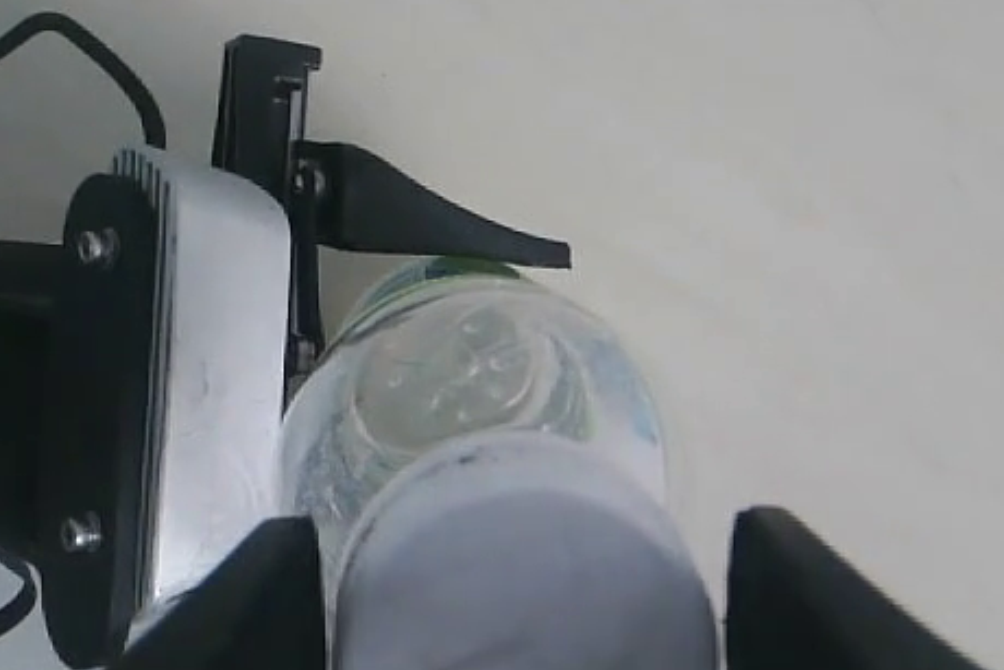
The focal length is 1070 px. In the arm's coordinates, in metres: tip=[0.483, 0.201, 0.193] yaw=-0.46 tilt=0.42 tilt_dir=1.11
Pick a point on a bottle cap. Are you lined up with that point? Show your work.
Bottle cap: at (527, 655)
Going straight down, the gripper lands at: (526, 596)
Error right in the image ≈ 0.000 m
Error up in the image ≈ -0.001 m
Image right, in the arm's axes = (cos(yaw), sin(yaw)) = (cos(-0.46), sin(-0.46)) = (0.896, -0.444)
Image up, in the arm's axes = (-sin(yaw), cos(yaw)) = (0.444, 0.896)
Move = error right · image right + error up · image up = 0.000 · (0.896, -0.444) + (-0.001) · (0.444, 0.896) = (0.000, -0.001) m
Target = tip + move = (0.483, 0.201) + (0.000, -0.001) = (0.483, 0.200) m
Distance to move = √(0.000² + (-0.001)²) = 0.001 m
Lined up (within 0.02 m)? 0.001 < 0.02, so yes
